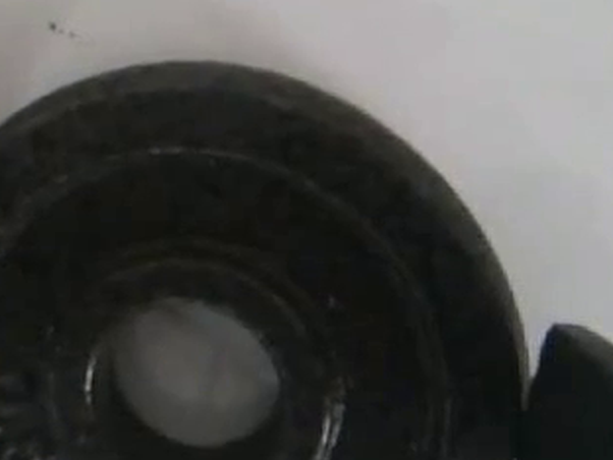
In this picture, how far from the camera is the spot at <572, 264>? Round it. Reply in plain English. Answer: Looks like 14 cm.
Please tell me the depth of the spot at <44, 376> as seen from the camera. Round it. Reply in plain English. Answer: Its depth is about 12 cm.
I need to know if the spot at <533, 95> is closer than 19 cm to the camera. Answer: Yes.
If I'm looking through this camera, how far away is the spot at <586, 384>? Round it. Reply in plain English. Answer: Estimated at 11 cm.
